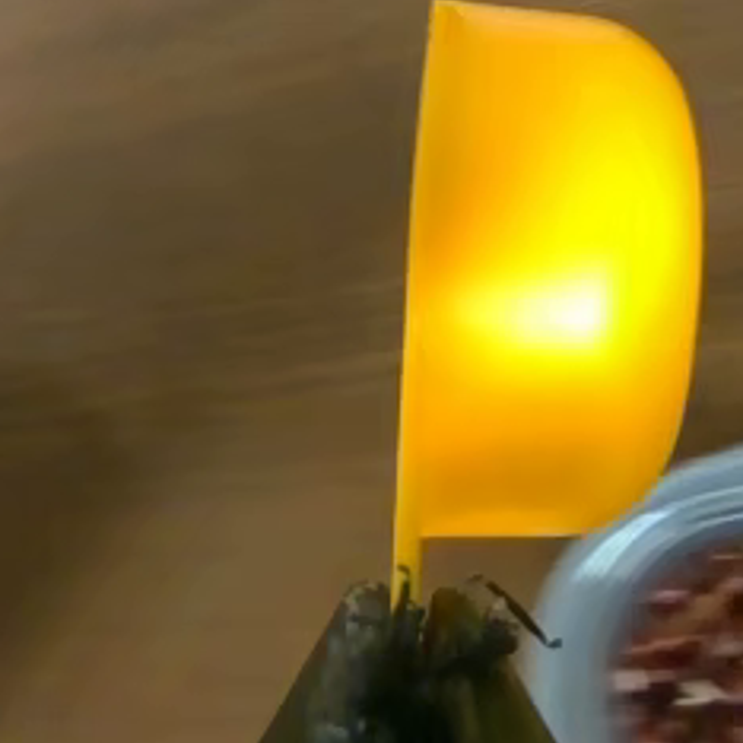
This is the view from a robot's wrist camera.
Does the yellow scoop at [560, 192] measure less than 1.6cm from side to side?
no
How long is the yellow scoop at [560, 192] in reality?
roughly 5.3cm
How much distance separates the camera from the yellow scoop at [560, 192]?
roughly 9.6cm
